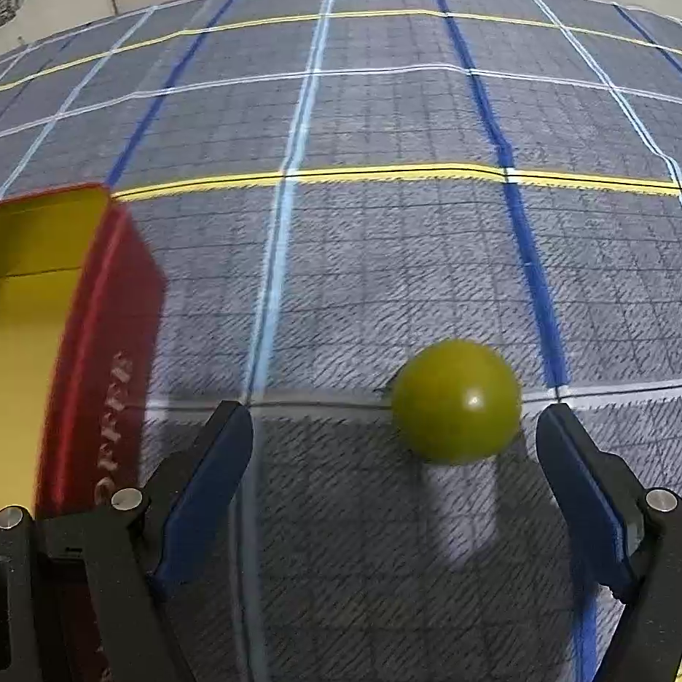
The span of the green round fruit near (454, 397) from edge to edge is 1.4 inches.
